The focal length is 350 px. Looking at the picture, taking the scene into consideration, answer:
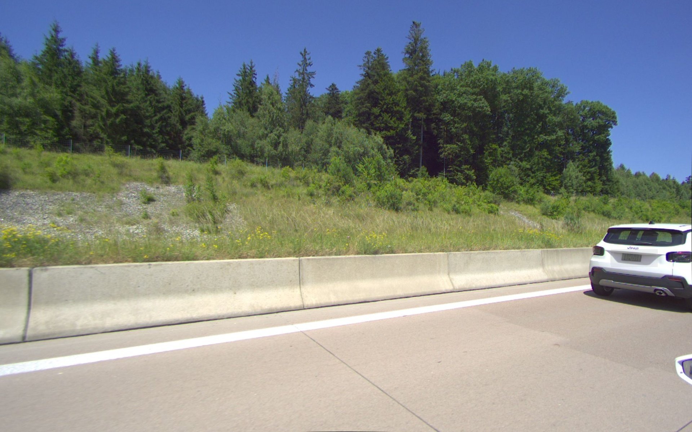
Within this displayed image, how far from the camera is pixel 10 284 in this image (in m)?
4.23

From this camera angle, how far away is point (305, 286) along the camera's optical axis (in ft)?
20.0

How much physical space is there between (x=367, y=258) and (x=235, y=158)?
36.2 metres

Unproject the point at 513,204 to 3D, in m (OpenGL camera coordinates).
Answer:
(27.87, 2.31, -59.94)

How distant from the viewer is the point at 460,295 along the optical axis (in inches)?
278

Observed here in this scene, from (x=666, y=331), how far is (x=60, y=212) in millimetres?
32040

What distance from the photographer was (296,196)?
3771 cm

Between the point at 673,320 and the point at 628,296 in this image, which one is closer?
the point at 628,296

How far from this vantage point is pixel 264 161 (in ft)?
178

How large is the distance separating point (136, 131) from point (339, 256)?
46328 mm

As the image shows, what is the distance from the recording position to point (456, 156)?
71.3 meters

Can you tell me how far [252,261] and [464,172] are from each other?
69726 millimetres

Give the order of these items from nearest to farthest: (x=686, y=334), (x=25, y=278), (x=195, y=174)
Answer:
(x=25, y=278)
(x=686, y=334)
(x=195, y=174)

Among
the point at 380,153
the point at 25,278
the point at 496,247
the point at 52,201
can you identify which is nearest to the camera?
the point at 25,278

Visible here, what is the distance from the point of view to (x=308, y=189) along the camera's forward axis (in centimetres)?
3810

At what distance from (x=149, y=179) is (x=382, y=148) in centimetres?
3454

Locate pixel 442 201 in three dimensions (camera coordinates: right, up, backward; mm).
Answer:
(12924, 2274, -48689)

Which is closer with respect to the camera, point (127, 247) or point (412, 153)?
point (127, 247)

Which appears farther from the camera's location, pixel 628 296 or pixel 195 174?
pixel 195 174

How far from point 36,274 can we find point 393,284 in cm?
538

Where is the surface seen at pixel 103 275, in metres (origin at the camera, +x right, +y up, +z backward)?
(-3.24, -0.73, -4.69)

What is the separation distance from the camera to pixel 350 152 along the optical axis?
2088 inches

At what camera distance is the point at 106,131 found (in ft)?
128
